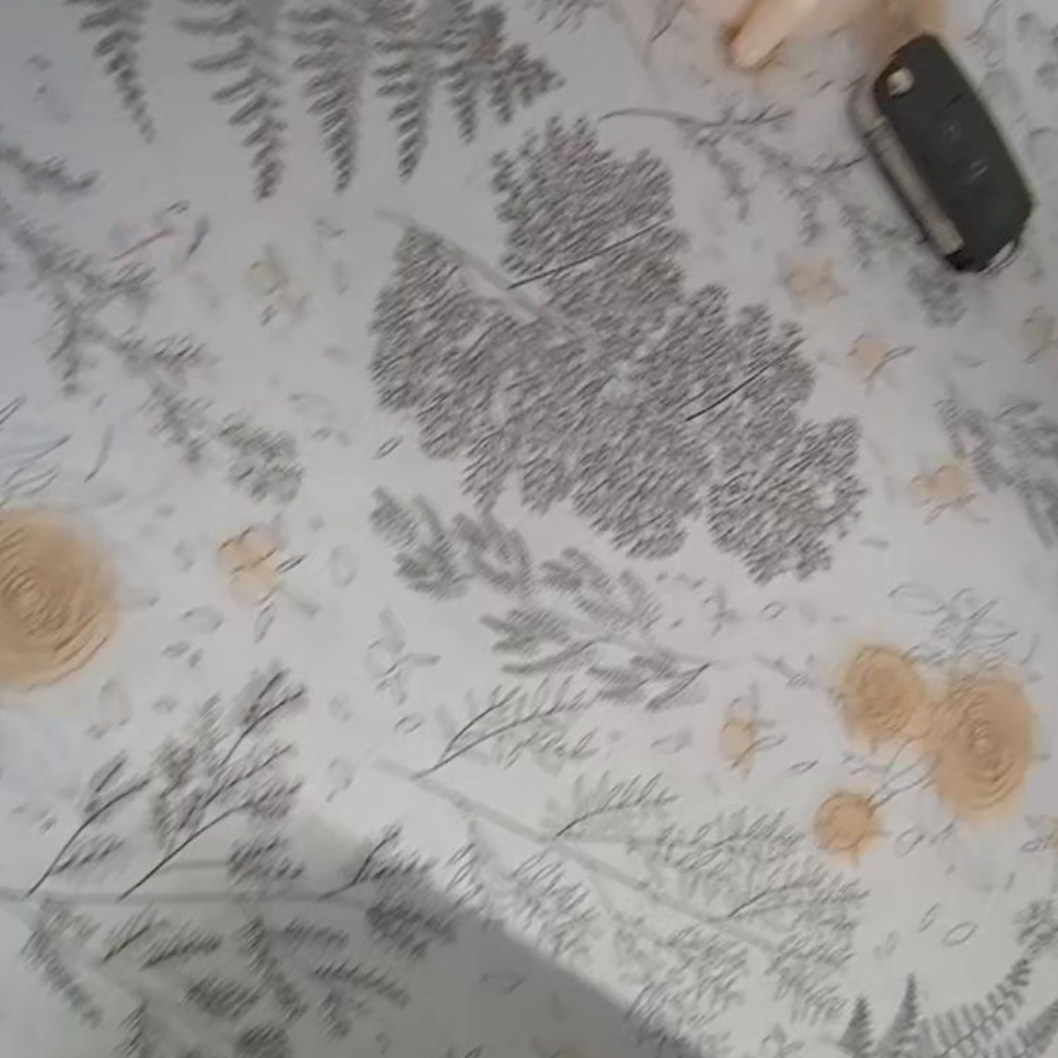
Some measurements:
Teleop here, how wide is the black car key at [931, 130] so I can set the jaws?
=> 35 mm
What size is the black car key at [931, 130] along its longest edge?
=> 67 mm
